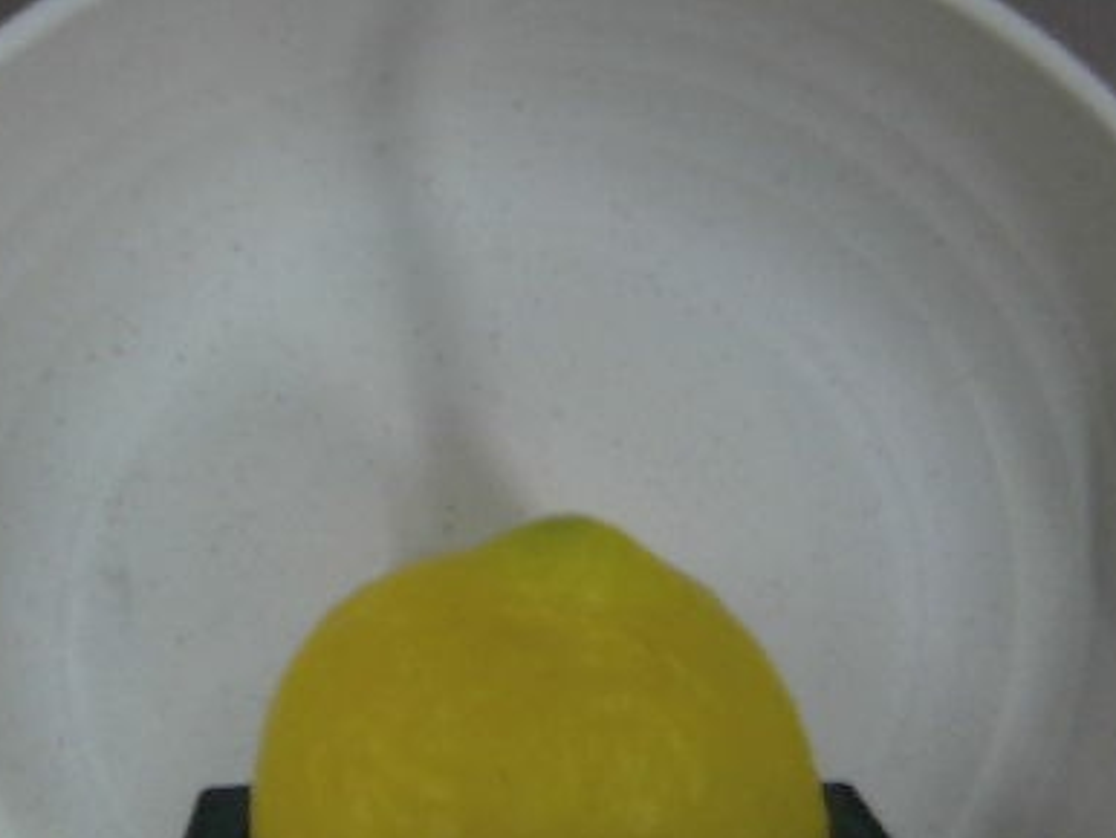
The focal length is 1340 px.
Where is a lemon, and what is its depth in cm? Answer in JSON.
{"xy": [544, 836], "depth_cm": 12.7}
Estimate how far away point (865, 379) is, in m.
0.174
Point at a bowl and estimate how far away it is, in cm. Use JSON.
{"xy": [414, 209], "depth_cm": 16.7}
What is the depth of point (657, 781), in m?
0.130
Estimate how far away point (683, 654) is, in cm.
14.0
